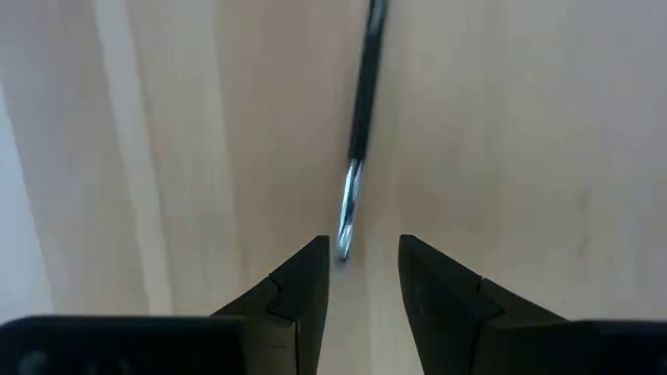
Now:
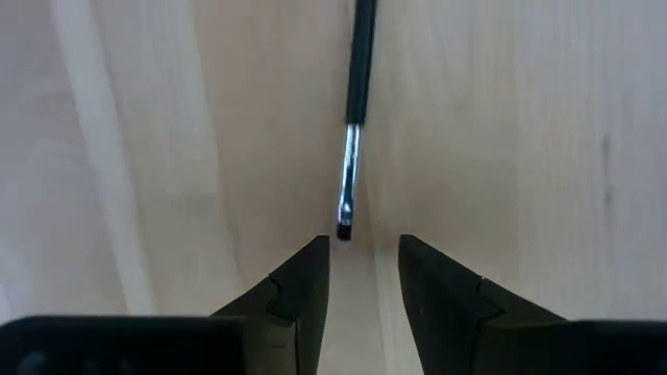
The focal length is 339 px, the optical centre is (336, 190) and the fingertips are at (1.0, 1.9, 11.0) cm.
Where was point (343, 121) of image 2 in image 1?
[345, 162]
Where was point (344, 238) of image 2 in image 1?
[343, 260]
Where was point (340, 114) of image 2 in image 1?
[343, 157]
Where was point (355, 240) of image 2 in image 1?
[352, 259]
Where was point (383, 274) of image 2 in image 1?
[375, 290]
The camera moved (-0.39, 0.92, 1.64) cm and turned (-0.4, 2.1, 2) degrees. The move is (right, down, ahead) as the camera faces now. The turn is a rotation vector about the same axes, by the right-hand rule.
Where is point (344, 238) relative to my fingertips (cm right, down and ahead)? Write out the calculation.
Match in image 1: (343, 260)
Lens distortion: small, but the point shifts too little to triangulate reliably
Depth ≈ 11.2 cm
Right of the camera = (x - centre x) × depth / focal length = (344 - 336) × 11.2 / 339 = 0.3 cm
Down from the camera = (y - centre y) × depth / focal length = (238 - 190) × 11.2 / 339 = 1.6 cm
Offset = (right, down, depth) - fingertips = (0.3, 1.6, 11.2) - (1.0, 1.9, 11.0) = (-0.7, -0.3, 0.2) cm
Would closing now pinch that exact spot? yes
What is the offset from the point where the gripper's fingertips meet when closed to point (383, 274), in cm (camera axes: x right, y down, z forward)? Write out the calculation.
Match in image 1: (375, 290)
Lens distortion: small
Without the rotation = (375, 290) rotated by (0.4, -2.1, -2) degrees = (366, 286)
Shift in x = 366 - 383 = -17 px
Pixels from centre = 366 - 336 = 30 px
Depth = (focal length × move right - pixels from centre × move ahead) / shift = (339 × (-0.39) - 30 × 1.64) / (-17) = (-132.21 - 49.2) / (-17) = -181.41 / (-17) = 10.7 cm
Right of the camera = (x - centre x) × depth / focal length = (383 - 336) × 10.7 / 339 = 1.5 cm
Down from the camera = (y - centre y) × depth / focal length = (274 - 190) × 10.7 / 339 = 2.7 cm
Offset = (right, down, depth) - fingertips = (1.5, 2.7, 10.7) - (1.0, 1.9, 11.0) = (0.5, 0.8, -0.3) cm
Would closing now pinch that exact spot? yes
